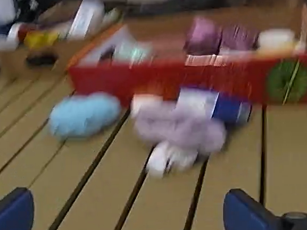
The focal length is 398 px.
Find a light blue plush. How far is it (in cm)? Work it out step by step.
Position in the image: (84, 115)
Edge pixels: (47, 123), (121, 108)
Apparent size = sqrt((121 - 47)^2 + (123 - 108)^2) = 76 px
Actual size ≈ 9.4 cm
Depth = focal length * actual size / apparent size = 398 * 9.4 / 76 = 49.2 cm
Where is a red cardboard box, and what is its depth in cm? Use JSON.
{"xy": [198, 78], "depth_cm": 47.1}
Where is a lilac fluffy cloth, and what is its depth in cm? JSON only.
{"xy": [180, 128], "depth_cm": 38.9}
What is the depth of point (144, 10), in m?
0.763
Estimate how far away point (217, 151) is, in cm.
39.7
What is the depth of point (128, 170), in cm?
40.5
